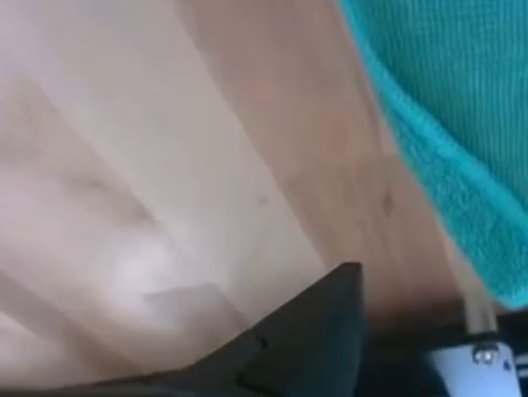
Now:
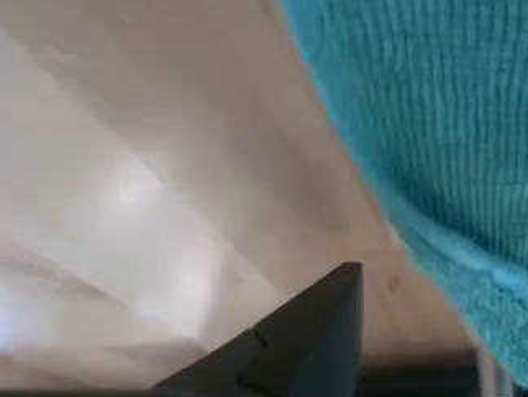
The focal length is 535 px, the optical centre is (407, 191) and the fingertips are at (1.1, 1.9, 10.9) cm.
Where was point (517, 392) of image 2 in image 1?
[498, 317]
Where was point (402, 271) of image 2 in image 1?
[395, 186]
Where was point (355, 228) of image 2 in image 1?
[356, 133]
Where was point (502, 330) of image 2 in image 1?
[475, 233]
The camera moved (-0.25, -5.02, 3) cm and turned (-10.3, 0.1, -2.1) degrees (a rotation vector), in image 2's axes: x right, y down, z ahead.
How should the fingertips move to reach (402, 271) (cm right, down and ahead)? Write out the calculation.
In image 1: (395, 186)
Lens distortion: small
Corrected for the turn = (395, 186) rotated by (10.3, -0.1, 2.1) degrees = (396, 88)
Parallax in y = 88 - 271 = -183 px
Pixels from centre = 88 - 191 = -103 px
Depth = (focal length * move down - pixels from centre * move ahead) / parallax = (535 * (-5.02) - (-103) * 3) / (-183) = (-2685.7 - (-309)) / (-183) = -2376.7 / (-183) = 13.0 cm
Right of the camera = (x - centre x) * depth / focal length = (402 - 407) * 13.0 / 535 = -0.1 cm
Down from the camera = (y - centre y) * depth / focal length = (271 - 191) * 13.0 / 535 = 1.9 cm
Offset = (right, down, depth) - fingertips = (-0.1, 1.9, 13.0) - (1.1, 1.9, 10.9) = (-1.2, 0.0, 2.1) cm
Between the fingers? no
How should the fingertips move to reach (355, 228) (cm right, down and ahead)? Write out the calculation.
In image 1: (356, 133)
Lens distortion: small
Corrected for the turn = (356, 133) rotated by (10.3, -0.1, 2.1) degrees = (357, 31)
Parallax in y = 31 - 228 = -197 px
Pixels from centre = 31 - 191 = -160 px
Depth = (focal length * move down - pixels from centre * move ahead) / parallax = (535 * (-5.02) - (-160) * 3) / (-197) = (-2685.7 - (-480)) / (-197) = -2205.7 / (-197) = 11.2 cm
Right of the camera = (x - centre x) * depth / focal length = (355 - 407) * 11.2 / 535 = -1.1 cm
Down from the camera = (y - centre y) * depth / focal length = (228 - 191) * 11.2 / 535 = 0.8 cm
Offset = (right, down, depth) - fingertips = (-1.1, 0.8, 11.2) - (1.1, 1.9, 10.9) = (-2.2, -1.1, 0.3) cm
Between the fingers? maybe
